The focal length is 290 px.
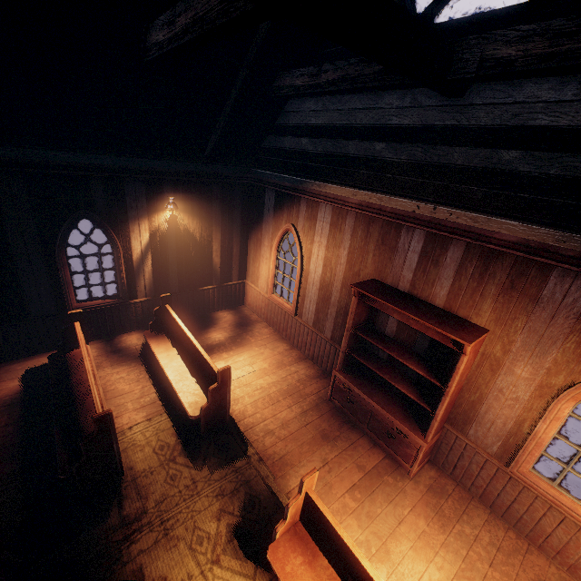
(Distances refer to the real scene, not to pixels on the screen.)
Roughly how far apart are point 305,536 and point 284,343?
15.1 feet

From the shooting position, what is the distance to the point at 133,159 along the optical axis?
5980 mm

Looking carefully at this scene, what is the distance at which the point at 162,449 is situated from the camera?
15.4 feet

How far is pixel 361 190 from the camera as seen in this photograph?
5.15m

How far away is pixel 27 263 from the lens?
18.6 feet

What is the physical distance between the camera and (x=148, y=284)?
23.9 feet

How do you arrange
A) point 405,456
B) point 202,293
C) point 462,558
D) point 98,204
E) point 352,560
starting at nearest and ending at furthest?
point 352,560 → point 462,558 → point 405,456 → point 98,204 → point 202,293

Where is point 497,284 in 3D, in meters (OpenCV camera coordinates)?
(2.76, -0.08, 3.87)

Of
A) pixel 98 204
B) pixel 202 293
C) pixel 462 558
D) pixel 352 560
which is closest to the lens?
pixel 352 560

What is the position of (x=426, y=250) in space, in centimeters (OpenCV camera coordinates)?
(212, -63, 453)

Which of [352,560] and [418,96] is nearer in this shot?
[352,560]

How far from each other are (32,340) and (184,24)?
6589 mm

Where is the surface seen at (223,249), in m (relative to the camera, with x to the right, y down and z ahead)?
(-1.89, -1.17, 8.21)

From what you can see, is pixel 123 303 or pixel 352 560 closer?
pixel 352 560

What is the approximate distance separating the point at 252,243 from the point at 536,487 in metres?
7.48

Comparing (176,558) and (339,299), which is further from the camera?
(339,299)

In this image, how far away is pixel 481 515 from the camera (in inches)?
172

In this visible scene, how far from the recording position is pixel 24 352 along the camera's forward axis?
618 centimetres

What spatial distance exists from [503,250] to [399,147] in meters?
2.21

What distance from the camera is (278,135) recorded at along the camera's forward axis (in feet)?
22.3

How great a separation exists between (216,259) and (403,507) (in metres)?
6.80

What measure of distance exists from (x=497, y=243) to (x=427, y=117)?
6.82 ft

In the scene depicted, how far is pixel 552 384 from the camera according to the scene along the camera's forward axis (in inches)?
142
